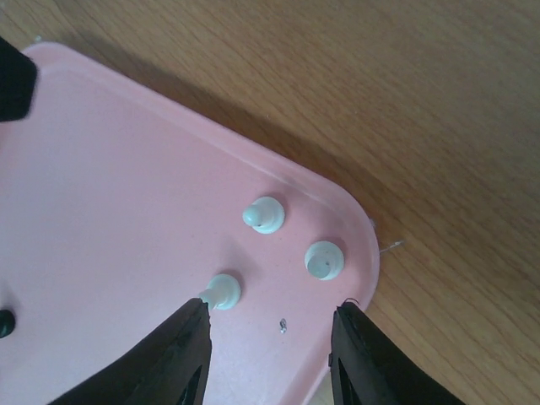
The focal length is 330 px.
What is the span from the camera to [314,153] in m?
0.144

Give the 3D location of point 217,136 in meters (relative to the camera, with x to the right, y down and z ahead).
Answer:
(-0.024, -0.030, 0.151)

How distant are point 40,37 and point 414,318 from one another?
0.810 ft

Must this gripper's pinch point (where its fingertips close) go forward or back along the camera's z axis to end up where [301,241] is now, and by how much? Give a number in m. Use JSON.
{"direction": "forward", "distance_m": 0.047}

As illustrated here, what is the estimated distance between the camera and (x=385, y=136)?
13.5cm

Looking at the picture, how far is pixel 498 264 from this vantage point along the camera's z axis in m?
0.122

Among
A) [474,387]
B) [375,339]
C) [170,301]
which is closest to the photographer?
[375,339]

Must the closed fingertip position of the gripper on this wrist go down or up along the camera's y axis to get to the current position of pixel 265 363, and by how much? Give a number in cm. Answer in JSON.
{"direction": "down", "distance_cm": 3.8}

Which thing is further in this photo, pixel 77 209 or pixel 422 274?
pixel 77 209

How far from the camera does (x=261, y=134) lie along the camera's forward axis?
0.494ft

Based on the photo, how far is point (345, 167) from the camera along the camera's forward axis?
0.458 ft

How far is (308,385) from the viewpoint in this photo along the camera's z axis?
13.6 cm

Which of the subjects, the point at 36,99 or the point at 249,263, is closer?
the point at 249,263

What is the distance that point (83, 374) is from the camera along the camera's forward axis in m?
0.175

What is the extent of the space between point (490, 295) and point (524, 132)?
0.204 feet

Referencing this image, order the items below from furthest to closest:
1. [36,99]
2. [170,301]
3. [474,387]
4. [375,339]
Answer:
[36,99] > [170,301] > [474,387] > [375,339]

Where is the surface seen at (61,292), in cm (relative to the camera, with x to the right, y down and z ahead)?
(-11.6, 5.0, 18.1)

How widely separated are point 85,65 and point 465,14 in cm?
17.9

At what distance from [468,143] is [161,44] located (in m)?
0.150

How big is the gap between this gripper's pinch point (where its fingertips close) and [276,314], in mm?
52

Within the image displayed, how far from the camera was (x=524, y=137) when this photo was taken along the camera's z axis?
0.396 ft

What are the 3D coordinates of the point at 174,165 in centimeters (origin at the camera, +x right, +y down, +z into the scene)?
(-4.7, -1.8, 16.1)

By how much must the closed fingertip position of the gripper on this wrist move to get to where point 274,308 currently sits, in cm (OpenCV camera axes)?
(0.1, 1.3, 4.9)

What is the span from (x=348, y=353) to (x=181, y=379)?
0.126 feet

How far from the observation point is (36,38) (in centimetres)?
19.3

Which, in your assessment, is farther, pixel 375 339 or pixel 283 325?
pixel 283 325
